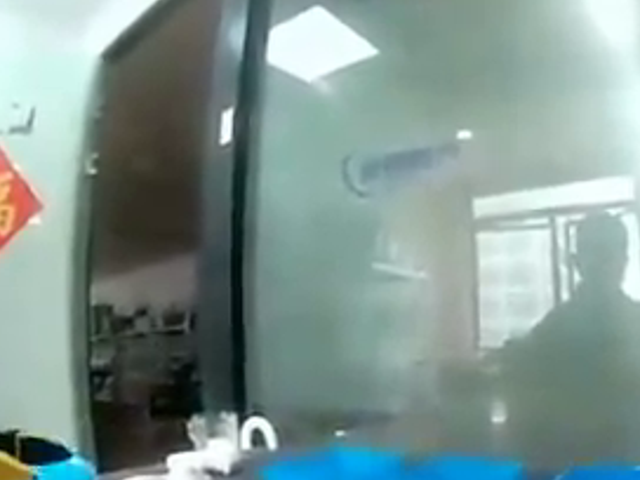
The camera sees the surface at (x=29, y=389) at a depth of 1.503 metres.
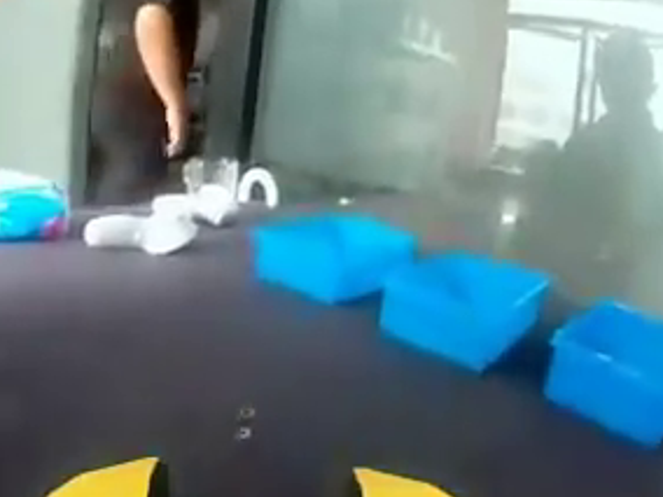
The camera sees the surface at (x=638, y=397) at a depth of 0.294 metres.
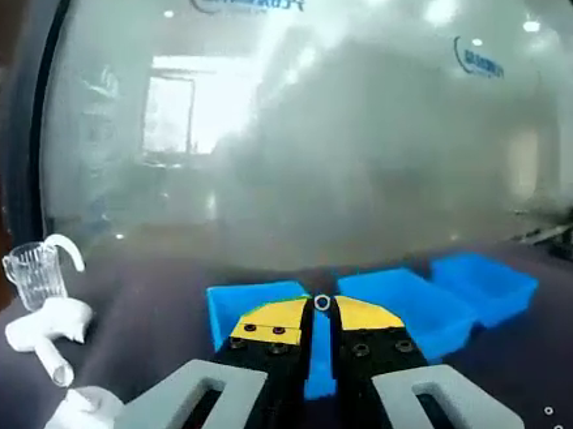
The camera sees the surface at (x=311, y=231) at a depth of 0.525 metres.
